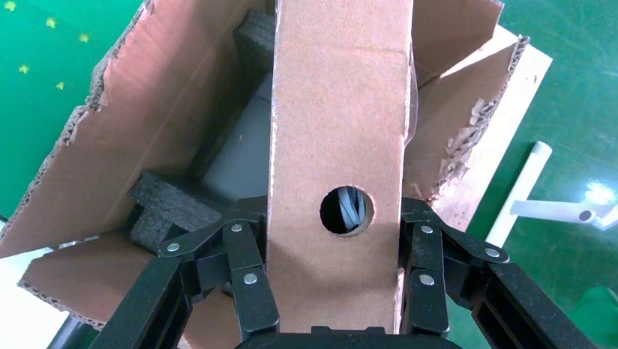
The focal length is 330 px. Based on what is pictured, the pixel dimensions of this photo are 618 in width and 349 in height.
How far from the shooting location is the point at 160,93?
14.05 inches

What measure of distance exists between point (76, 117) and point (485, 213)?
129.4cm

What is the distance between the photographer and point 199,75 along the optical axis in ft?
1.386

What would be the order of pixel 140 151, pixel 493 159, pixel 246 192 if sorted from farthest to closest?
pixel 493 159
pixel 246 192
pixel 140 151

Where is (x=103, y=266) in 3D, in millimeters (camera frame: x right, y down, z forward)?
(-216, 97, 342)

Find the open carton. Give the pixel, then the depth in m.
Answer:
[142,123], 0.355 m

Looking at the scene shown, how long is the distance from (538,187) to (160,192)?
1.346 m

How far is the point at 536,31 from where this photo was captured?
120.0 centimetres

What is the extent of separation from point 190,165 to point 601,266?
160.0 centimetres

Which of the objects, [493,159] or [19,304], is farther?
[493,159]

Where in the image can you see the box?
[338,123]

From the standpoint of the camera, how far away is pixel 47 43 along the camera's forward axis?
0.452 m

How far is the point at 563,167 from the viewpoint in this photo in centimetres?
123.9

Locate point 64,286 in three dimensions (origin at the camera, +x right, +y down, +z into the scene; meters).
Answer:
(-0.218, 0.100, 0.290)

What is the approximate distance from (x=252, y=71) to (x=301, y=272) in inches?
18.31

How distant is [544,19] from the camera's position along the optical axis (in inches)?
47.18

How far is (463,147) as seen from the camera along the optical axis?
0.306 meters

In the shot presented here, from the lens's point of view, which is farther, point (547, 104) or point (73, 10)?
point (547, 104)

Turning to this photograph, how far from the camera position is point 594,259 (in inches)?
50.03
